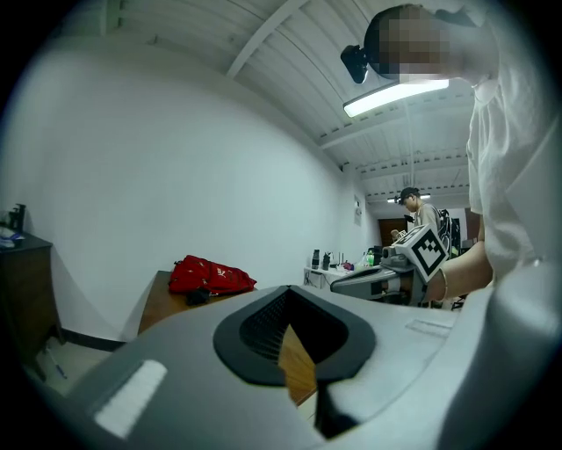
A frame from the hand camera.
Operator: Depth reading at point x=371, y=128? Round it.
Robot: approx. 5 feet
Operator: If you stretched a string from point x=330, y=279 straight to point x=213, y=286, how long would it be? Round it.
Robot: approx. 5 feet
Operator: At what distance from the camera does point x=213, y=286 appear? Round it.
Robot: approx. 2 feet
Operator: Find the depth of point x=274, y=267. Round it.
Robot: approx. 4 feet
Operator: Find the distance between point x=193, y=272 and point x=371, y=128. Round it.
Robot: approx. 8 feet
